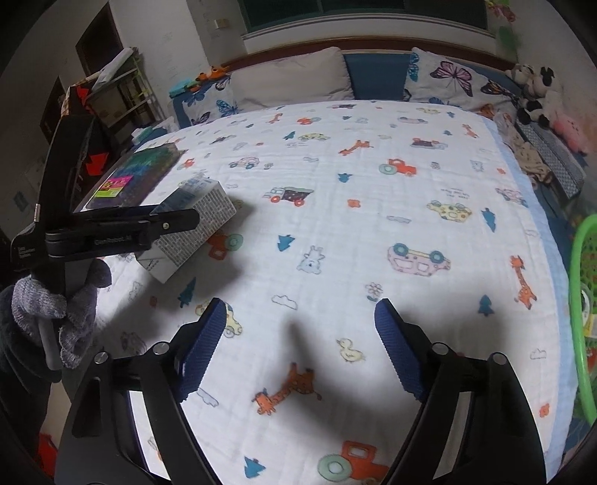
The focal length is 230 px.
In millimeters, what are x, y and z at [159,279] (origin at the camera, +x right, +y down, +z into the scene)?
(-130, 35, 181)

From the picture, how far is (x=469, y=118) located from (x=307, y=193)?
0.376 metres

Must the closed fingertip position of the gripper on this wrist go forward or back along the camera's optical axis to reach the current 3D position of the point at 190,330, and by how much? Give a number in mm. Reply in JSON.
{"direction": "back", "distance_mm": 45}

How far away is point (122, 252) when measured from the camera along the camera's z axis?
11.5 centimetres

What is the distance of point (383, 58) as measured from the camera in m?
0.789

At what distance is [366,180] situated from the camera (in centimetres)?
24.0

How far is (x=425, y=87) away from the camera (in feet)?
2.399

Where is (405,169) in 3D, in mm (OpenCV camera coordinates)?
(124, -84, 241)

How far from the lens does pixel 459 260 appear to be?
15.7 centimetres

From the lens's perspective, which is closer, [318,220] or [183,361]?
[183,361]

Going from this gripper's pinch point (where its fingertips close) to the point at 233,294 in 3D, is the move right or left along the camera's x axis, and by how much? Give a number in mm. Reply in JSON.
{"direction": "left", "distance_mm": 57}

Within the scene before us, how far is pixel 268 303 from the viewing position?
17.4cm

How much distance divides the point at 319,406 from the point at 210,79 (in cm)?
161.5

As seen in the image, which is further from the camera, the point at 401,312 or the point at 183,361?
the point at 401,312

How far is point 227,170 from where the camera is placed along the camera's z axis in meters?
0.321

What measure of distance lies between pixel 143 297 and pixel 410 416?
266mm

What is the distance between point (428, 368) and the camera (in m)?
0.064

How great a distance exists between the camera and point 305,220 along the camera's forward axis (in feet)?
0.726

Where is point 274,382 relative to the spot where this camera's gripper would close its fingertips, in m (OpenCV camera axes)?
(-0.019, 0.059, 0.004)

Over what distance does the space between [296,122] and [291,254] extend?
297 millimetres

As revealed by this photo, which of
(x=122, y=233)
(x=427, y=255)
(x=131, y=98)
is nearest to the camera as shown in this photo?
(x=122, y=233)

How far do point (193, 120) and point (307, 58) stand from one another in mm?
812

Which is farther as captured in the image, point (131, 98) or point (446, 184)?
point (131, 98)

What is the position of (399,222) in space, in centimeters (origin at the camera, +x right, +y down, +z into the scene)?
(9.0, -1.7, 19.6)

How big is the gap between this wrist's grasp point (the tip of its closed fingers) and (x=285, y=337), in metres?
0.042

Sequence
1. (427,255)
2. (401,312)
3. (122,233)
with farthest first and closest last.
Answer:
1. (427,255)
2. (401,312)
3. (122,233)

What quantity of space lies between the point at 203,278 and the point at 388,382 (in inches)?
7.04
